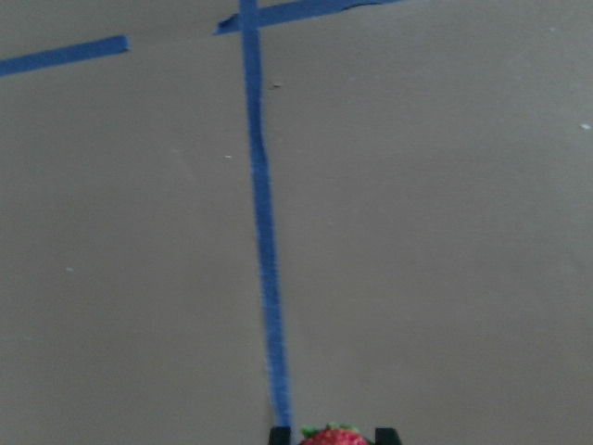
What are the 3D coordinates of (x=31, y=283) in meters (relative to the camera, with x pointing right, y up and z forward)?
(-0.155, -0.036, 0.249)

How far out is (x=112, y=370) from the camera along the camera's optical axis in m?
0.236

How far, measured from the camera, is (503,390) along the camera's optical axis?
192 millimetres

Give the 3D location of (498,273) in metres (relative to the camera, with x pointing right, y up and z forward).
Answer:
(0.091, -0.024, 0.194)

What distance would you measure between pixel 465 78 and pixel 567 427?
162mm

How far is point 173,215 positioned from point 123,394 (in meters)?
0.102

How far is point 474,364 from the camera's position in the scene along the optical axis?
0.195 m

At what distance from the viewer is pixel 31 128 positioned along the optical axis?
252 mm

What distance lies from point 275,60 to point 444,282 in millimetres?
138

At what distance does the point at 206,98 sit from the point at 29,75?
116 mm

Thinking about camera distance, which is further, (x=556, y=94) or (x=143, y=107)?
(x=143, y=107)

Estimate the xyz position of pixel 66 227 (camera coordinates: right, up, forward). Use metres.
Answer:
(-0.132, -0.004, 0.245)

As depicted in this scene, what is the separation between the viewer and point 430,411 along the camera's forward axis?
198mm

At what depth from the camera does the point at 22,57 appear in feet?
0.838

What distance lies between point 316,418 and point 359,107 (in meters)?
0.154

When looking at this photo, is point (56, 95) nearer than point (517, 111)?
No

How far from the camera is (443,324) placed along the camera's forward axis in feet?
0.651

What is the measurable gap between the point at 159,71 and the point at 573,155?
20.9 centimetres

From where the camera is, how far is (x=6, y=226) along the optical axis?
0.254 m

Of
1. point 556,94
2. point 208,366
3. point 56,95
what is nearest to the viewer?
point 556,94

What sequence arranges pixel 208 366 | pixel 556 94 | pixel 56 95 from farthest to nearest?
pixel 56 95 → pixel 208 366 → pixel 556 94

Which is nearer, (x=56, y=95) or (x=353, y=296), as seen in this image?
(x=353, y=296)

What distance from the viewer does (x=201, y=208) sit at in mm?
227
